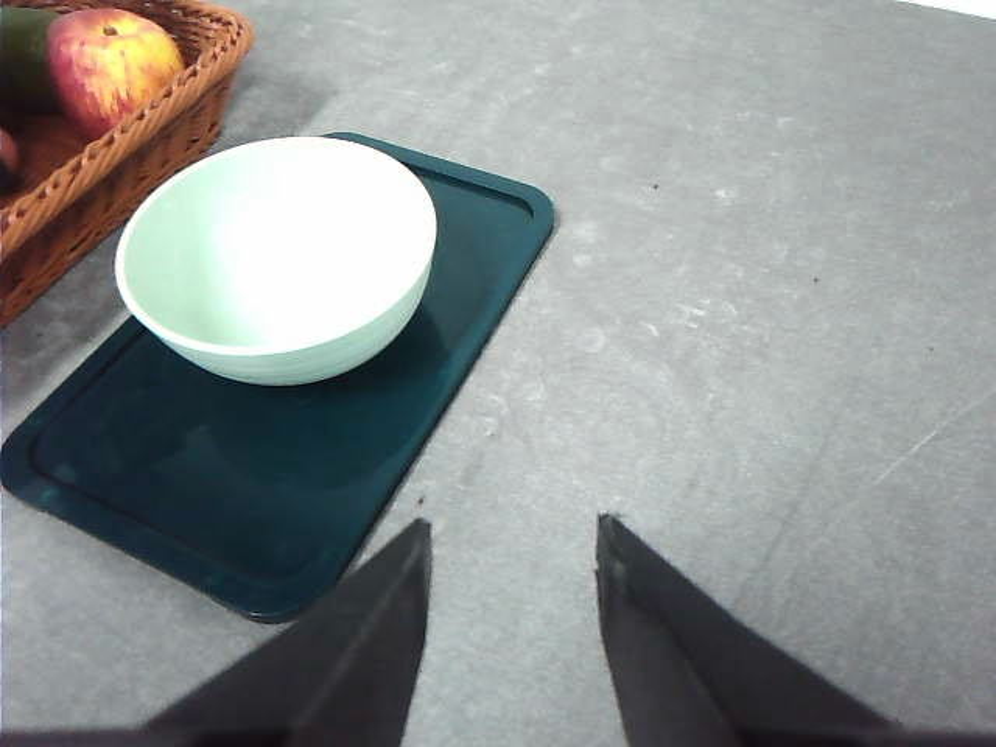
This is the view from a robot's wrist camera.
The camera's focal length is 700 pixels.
Query: Exceeds 0.06 metres in width: the bowl?
a) Yes b) No
Result: a
Query: How far do you reckon the basket located at (84,187) is from the red apple located at (112,58)?
a) 0.089 metres b) 0.153 metres c) 0.030 metres d) 0.051 metres
Result: a
Query: how far is it the bowl located at (274,263) to the tray located at (246,490)
a) 0.078 metres b) 0.118 metres c) 0.177 metres d) 0.266 metres
Result: b
